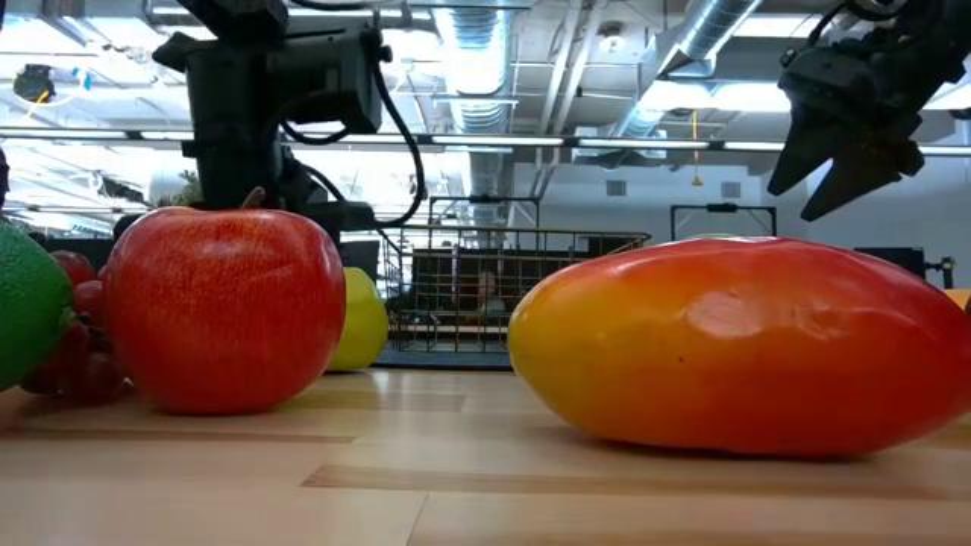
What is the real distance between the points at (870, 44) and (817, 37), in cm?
3.8
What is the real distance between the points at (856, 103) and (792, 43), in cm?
10.7
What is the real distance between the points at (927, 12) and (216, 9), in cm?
50.9
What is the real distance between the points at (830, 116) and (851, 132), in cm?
2.0
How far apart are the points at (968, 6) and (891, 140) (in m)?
0.110
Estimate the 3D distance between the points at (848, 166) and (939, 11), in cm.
12.8
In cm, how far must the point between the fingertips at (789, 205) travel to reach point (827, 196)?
4.8
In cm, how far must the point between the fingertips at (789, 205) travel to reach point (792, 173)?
5.1
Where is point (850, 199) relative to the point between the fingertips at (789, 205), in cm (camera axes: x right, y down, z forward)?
5.7, -0.6, 0.6
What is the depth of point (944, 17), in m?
0.357
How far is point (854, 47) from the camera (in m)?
0.397
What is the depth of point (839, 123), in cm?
36.2
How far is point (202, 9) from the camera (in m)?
0.334
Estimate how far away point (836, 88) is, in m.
0.340
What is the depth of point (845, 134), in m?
0.361
